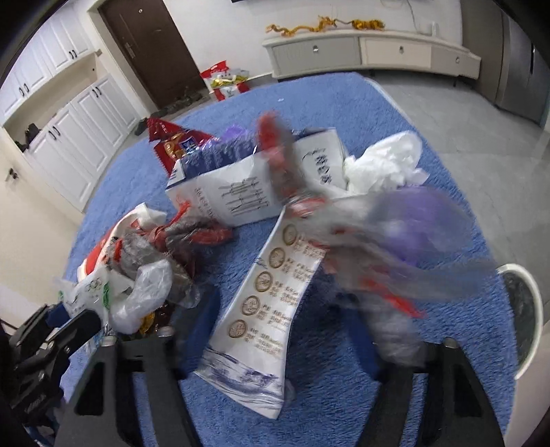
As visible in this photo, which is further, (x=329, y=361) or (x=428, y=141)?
(x=428, y=141)

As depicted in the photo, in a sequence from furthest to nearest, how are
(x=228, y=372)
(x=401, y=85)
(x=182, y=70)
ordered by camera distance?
(x=182, y=70) → (x=401, y=85) → (x=228, y=372)

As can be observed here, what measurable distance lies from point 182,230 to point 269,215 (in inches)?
2.50

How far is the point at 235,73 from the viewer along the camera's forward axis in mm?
1214

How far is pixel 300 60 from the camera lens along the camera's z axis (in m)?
1.05

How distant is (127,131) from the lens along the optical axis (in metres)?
1.73

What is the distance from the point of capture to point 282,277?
0.10m

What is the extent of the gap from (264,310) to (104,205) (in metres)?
0.35

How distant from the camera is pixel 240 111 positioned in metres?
0.26

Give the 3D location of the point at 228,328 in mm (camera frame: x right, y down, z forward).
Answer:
(-24, 44, 91)

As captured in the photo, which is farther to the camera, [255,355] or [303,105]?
[303,105]

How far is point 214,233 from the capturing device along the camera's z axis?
14.8cm

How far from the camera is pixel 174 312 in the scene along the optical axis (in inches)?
5.41

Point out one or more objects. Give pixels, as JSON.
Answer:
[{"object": "white round bin", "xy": [522, 309]}]

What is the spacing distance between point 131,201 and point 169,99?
2.63 meters

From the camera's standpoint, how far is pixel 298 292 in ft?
0.33

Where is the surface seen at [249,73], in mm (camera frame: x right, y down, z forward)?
(-245, -1298, 1331)

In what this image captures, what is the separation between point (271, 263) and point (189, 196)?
0.07 meters
